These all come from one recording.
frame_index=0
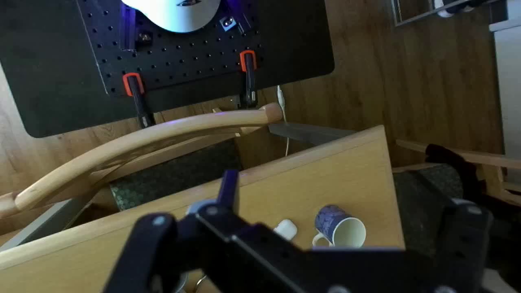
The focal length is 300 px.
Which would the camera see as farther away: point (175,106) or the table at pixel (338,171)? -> The table at pixel (338,171)
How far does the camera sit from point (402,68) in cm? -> 158.7 centimetres
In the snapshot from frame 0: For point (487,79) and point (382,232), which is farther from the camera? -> Point (487,79)
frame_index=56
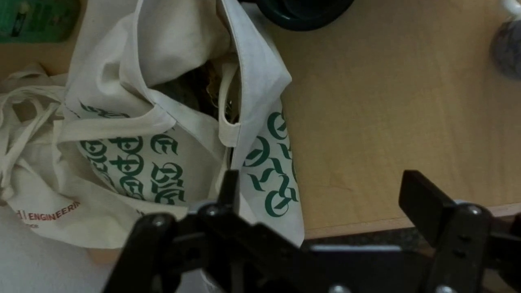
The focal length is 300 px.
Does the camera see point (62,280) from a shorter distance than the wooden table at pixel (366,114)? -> No
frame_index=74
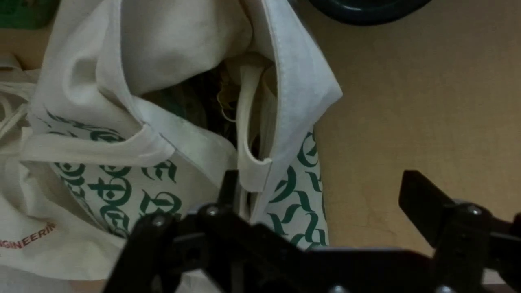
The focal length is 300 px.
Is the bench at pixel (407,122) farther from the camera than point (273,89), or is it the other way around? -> The bench at pixel (407,122)
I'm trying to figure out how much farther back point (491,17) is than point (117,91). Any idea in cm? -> 6.7 centimetres
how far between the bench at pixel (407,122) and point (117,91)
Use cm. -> 24.5 centimetres
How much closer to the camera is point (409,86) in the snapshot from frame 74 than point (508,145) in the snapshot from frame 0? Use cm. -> 158.4 centimetres
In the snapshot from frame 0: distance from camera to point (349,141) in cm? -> 69.2 centimetres
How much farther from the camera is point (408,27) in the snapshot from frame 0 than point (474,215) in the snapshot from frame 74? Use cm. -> 144.7 centimetres
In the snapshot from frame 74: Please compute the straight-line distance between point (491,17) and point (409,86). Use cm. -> 7.6 centimetres
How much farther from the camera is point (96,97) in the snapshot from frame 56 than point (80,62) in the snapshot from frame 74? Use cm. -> 9.7 centimetres
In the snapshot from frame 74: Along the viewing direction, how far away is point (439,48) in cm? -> 25.5 centimetres
